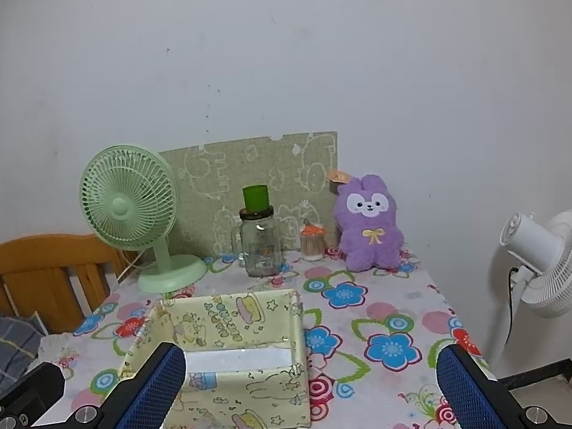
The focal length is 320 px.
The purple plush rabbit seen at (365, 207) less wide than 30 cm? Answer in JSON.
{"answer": true}

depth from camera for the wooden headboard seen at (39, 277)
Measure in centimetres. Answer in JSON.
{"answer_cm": 78.2}

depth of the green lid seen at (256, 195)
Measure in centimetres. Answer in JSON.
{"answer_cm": 61.8}

